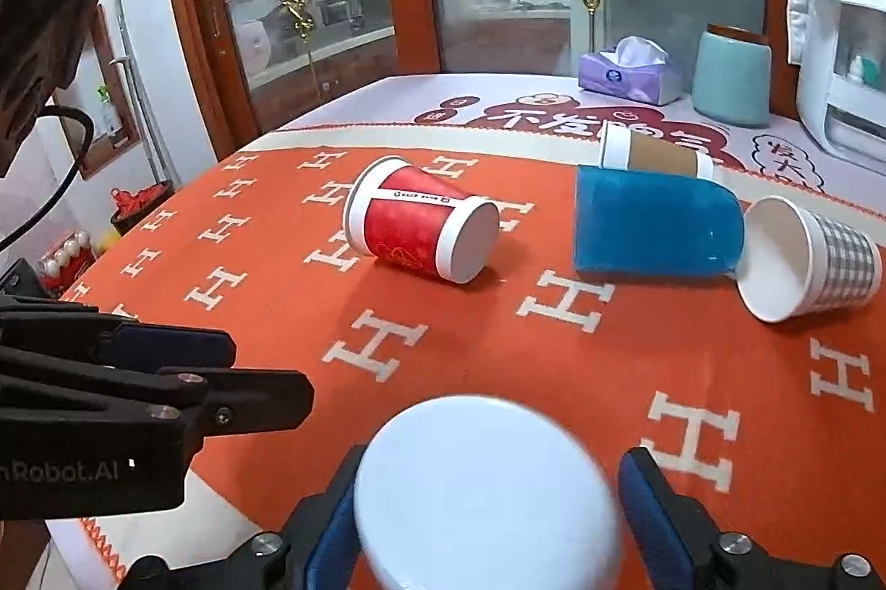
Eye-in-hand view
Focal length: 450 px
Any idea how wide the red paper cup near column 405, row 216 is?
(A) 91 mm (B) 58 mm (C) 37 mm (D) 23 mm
(B)
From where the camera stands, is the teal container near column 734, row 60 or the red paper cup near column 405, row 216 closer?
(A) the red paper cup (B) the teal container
(A)
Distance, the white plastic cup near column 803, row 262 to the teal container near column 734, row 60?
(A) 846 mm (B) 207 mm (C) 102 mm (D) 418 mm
(D)
